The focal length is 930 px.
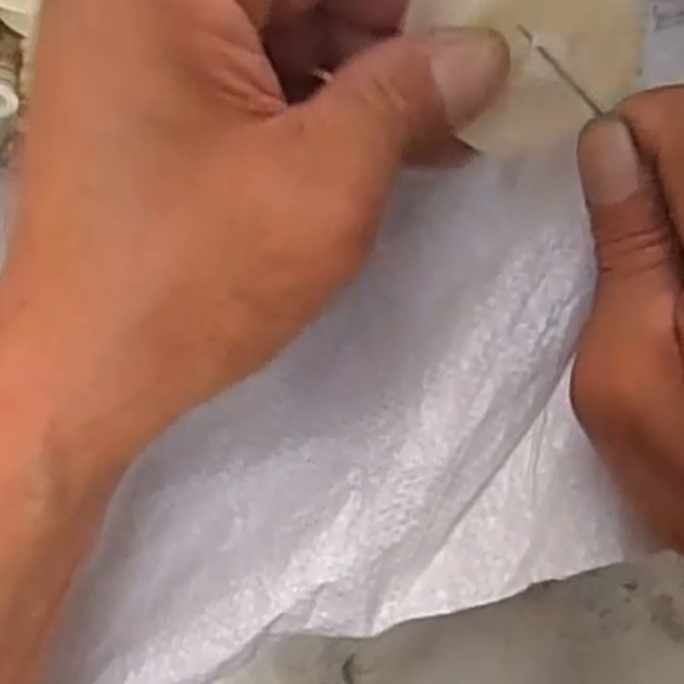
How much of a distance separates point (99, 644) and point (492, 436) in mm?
139

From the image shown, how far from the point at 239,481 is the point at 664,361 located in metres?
0.131

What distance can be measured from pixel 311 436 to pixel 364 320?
3.8 cm

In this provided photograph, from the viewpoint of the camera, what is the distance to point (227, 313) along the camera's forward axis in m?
0.186

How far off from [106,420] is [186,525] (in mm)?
97

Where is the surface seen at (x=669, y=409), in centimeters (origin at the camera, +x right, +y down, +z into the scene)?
(6.9, 1.5, 19.8)

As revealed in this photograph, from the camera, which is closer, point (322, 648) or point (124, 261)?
point (124, 261)

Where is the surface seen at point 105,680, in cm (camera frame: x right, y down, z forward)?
(-7.3, 10.3, 27.6)

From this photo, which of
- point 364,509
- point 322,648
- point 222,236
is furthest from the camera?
point 322,648

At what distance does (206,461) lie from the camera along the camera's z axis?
10.94 inches

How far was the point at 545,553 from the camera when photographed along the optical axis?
0.254 metres

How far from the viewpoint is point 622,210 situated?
0.710 ft

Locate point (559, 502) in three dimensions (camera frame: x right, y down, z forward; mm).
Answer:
(61, 45, 258)

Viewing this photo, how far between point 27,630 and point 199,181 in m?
0.117

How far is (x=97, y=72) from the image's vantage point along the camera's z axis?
177 mm

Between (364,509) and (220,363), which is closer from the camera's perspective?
(220,363)

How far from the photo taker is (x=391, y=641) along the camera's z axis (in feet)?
3.149

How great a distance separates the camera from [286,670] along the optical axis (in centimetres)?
98.2

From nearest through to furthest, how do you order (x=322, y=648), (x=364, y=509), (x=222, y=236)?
(x=222, y=236) → (x=364, y=509) → (x=322, y=648)

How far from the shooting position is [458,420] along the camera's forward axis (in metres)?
0.261

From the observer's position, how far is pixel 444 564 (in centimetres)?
26.7

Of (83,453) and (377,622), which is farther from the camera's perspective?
(377,622)

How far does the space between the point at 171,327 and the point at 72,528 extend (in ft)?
0.190
